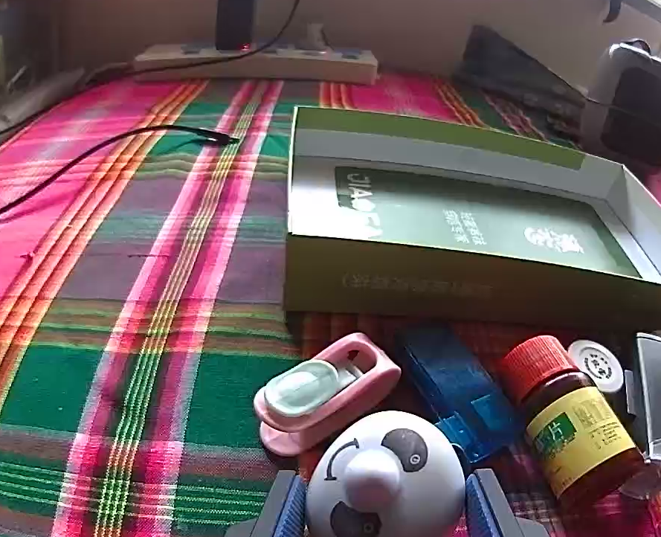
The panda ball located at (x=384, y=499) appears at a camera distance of 10 centimetres.
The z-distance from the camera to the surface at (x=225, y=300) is 18 centimetres.
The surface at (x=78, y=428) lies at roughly 13 centimetres from the camera.
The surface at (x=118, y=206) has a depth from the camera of 23 centimetres.
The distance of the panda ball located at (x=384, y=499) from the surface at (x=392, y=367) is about 5 centimetres.
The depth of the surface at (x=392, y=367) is 14 centimetres.
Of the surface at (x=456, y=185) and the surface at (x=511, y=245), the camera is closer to the surface at (x=511, y=245).
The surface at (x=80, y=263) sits 20 centimetres from the camera.
